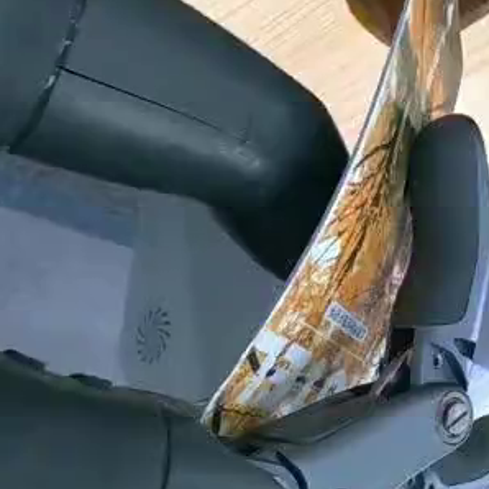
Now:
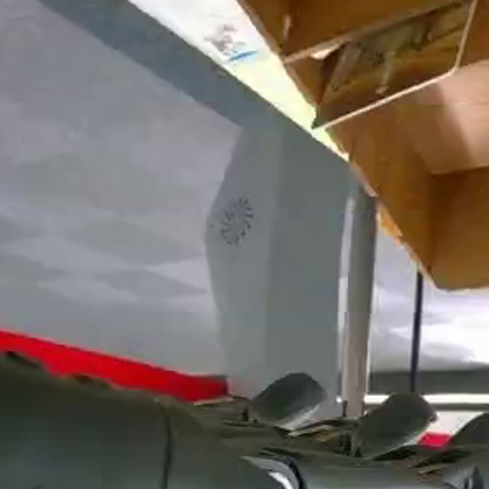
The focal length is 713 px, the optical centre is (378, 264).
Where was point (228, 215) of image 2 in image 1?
[143, 331]
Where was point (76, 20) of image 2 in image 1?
out of view
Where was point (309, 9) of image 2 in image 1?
out of view
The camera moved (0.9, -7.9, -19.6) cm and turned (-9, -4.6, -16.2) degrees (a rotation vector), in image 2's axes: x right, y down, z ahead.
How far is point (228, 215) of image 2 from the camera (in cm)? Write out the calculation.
Same point in image 1: (143, 331)
Lens distortion: small
Without the rotation = (143, 331) rotated by (9, 4.6, 16.2) degrees = (210, 161)
Disparity in y = 161 − 215 = -54 px
Pixels from centre = 161 − 264 = -103 px
Depth = (focal length × move down − pixels from centre × move ahead) / disparity = (713 × (-7.9) − (-103) × (-19.6)) / (-54) = (-5632.7 − 2018.8) / (-54) = -7651.5 / (-54) = 141.7 cm
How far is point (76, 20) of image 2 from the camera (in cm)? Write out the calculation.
Same point in image 1: out of view, so can't triangulate
Depth ≈ 165.0 cm
